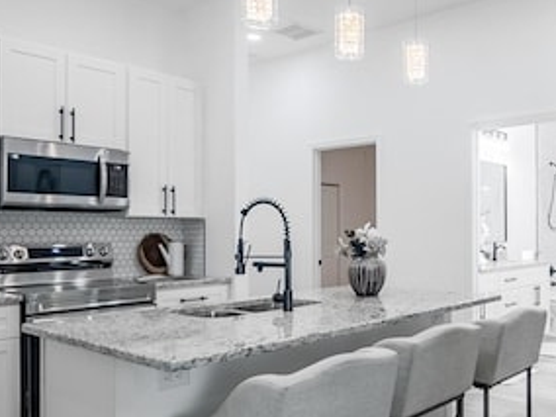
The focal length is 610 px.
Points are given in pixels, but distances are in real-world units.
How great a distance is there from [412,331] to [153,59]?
324 cm

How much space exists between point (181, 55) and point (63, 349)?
3.39 m

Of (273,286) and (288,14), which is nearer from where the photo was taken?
(288,14)

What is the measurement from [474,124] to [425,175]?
596 mm

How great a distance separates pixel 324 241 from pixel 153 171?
115 inches

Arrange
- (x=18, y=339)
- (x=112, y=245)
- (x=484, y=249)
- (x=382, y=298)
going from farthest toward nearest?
(x=484, y=249) → (x=112, y=245) → (x=18, y=339) → (x=382, y=298)

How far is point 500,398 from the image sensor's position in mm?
4233

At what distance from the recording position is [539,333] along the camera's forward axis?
283 centimetres

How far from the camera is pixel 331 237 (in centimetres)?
733

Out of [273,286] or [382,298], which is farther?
[273,286]

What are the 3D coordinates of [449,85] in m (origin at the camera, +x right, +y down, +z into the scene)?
(1.38, -0.99, 4.78)

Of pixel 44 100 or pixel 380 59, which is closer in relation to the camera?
pixel 44 100

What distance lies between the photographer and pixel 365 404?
1.91 meters

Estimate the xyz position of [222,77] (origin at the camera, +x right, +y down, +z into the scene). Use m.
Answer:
(-0.39, -0.99, 4.82)

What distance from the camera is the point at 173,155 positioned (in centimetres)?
481

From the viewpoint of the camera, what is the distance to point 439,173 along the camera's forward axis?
15.8ft

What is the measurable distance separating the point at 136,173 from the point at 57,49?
3.05 ft

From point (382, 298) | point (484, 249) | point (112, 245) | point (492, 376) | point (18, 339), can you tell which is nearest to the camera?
point (492, 376)

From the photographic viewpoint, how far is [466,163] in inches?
182

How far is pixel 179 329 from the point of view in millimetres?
2239

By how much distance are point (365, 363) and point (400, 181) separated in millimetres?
3414

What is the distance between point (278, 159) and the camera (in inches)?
247

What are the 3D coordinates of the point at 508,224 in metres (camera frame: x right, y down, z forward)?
(2.61, 0.17, 6.61)
